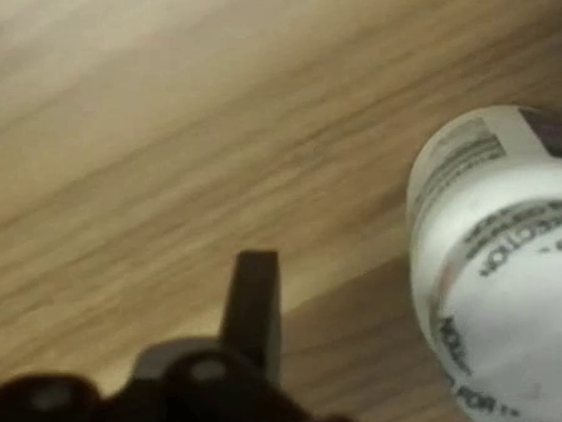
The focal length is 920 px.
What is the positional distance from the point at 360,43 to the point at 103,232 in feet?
0.27

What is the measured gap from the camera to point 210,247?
0.777ft

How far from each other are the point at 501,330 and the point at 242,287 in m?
0.04

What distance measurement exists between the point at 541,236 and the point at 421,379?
10.7 centimetres

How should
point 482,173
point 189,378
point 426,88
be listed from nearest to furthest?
1. point 189,378
2. point 482,173
3. point 426,88

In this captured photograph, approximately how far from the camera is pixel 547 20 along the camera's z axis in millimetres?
211

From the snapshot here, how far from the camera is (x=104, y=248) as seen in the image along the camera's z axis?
24.0 cm

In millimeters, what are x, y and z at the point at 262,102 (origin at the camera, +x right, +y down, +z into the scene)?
(-5, -26, 224)

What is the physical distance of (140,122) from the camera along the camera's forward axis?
22.9 centimetres

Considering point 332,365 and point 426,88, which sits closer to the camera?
point 426,88

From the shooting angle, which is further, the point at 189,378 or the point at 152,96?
the point at 152,96

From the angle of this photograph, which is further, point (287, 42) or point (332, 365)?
point (332, 365)

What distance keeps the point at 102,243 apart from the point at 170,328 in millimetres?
28

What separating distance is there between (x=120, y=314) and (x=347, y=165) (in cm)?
7.2

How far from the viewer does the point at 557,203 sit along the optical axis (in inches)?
5.87

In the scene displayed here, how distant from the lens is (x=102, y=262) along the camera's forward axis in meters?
0.24

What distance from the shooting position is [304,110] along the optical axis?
0.22m

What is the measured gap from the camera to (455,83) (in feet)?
0.71

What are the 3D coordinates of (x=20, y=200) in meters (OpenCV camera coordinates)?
(-0.066, -0.003, 0.239)

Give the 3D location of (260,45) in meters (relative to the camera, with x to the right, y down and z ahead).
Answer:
(-0.005, -0.040, 0.220)

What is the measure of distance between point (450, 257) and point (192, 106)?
96 mm

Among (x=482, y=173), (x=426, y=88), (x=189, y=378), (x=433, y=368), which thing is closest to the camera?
(x=189, y=378)

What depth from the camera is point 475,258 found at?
0.474 feet
